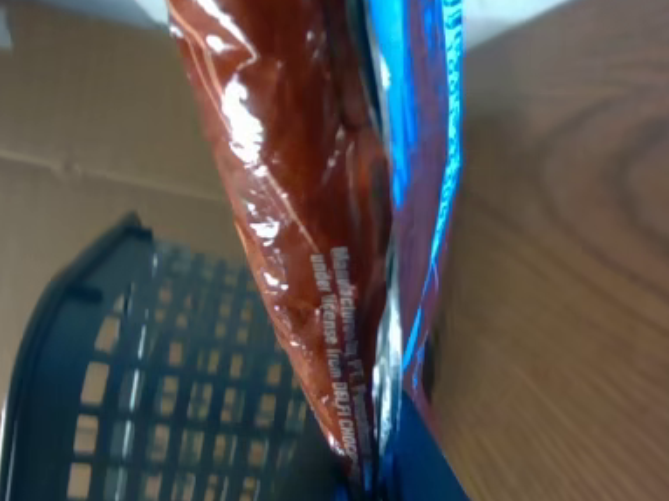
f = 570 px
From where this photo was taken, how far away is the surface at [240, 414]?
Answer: 41.1 cm
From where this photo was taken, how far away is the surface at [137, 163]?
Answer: 81.0 cm
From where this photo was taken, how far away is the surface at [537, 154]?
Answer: 32.0 cm
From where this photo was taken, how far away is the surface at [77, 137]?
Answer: 80.1 cm
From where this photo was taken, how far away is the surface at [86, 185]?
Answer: 81.4 cm
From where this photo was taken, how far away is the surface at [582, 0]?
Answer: 29.9 cm
